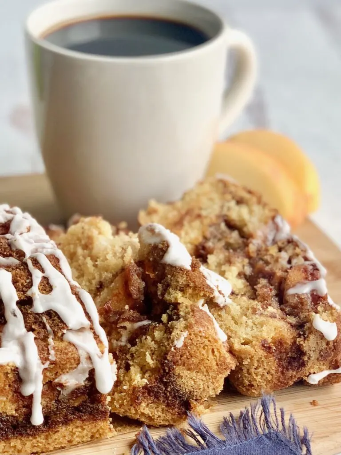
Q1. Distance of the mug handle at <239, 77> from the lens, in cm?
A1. about 42 centimeters

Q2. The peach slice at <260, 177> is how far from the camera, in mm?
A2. about 414 millimeters

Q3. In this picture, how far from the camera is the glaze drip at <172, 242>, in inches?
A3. about 12 inches

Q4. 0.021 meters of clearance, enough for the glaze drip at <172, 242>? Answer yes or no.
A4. yes

